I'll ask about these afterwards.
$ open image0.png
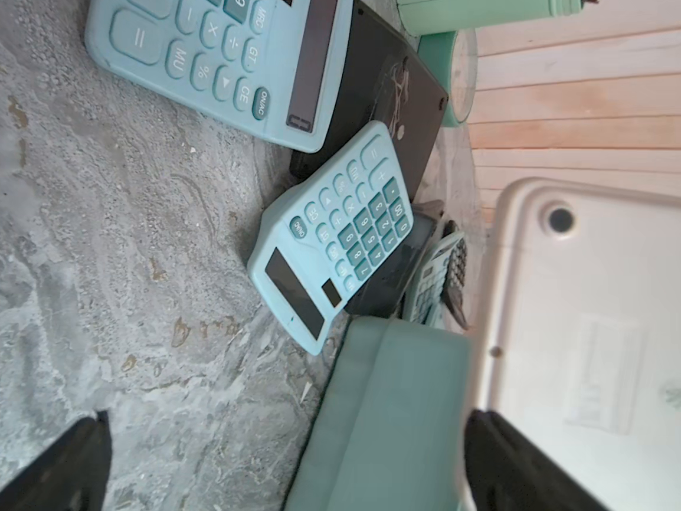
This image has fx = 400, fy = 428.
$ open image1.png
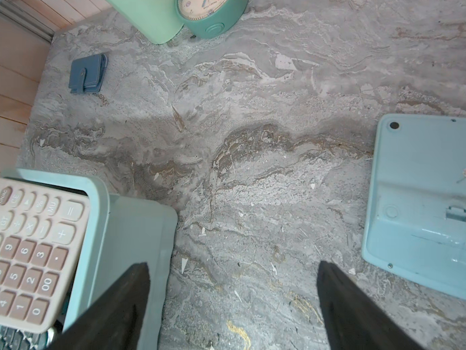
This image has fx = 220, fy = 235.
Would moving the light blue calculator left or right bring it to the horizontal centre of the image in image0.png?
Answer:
Right.
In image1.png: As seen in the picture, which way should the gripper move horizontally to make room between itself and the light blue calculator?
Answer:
Left.
